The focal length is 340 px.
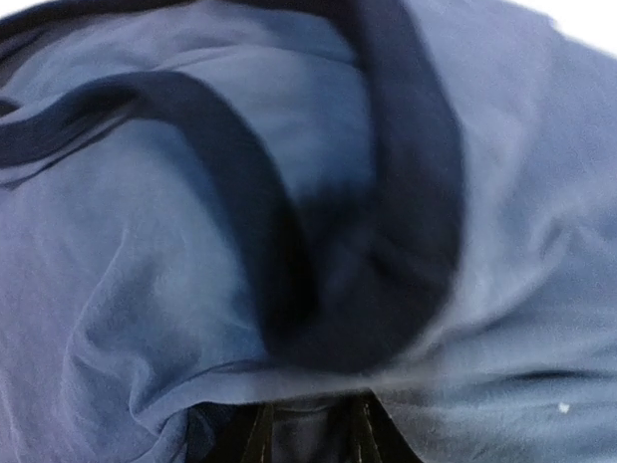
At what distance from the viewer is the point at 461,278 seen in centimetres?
8.4

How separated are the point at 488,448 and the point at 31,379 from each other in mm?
164

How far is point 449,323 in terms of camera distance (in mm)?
83

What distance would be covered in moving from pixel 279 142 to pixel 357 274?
0.141ft

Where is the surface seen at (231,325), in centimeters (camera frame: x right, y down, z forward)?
(-2.2, 2.6, 9.1)

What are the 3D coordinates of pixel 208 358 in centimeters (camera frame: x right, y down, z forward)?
(-2.9, 3.7, 9.0)

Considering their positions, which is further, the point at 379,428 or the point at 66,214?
the point at 66,214

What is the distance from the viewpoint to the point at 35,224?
0.326ft

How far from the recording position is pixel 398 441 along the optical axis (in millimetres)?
63

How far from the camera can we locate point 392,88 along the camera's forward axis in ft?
0.306

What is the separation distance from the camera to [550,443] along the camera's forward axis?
0.079m

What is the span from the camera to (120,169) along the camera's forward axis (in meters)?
0.100

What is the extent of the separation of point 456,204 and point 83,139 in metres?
0.126

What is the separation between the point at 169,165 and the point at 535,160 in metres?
0.115

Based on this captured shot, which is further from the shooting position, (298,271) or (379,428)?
(298,271)

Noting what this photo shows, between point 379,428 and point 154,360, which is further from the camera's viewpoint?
point 154,360

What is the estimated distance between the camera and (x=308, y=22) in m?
0.097

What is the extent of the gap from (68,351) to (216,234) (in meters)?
0.070

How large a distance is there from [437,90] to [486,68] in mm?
21

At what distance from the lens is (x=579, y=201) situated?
0.085 metres

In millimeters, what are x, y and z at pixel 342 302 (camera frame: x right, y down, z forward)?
(9, 19, 89)
